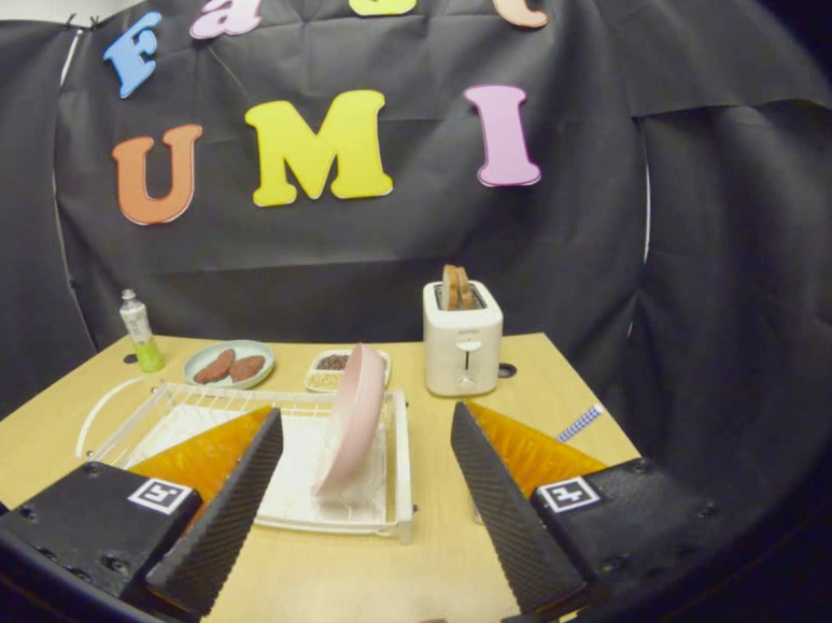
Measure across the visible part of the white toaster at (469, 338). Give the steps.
Real size: about 12.5 cm
Edge pixels: (424, 340), (501, 337)
Size in the image = sqrt((501 - 424)^2 + (340 - 337)^2) = 77 px
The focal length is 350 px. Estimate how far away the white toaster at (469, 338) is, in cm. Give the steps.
Distance = focal length * real size / size in the image = 350 * 12.5 / 77 = 56.8 cm
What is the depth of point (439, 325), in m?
0.54
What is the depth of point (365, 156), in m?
0.80
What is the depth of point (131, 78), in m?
0.69
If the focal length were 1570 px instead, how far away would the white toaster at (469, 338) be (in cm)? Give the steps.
Distance = focal length * real size / size in the image = 1570 * 12.5 / 77 = 254.9 cm
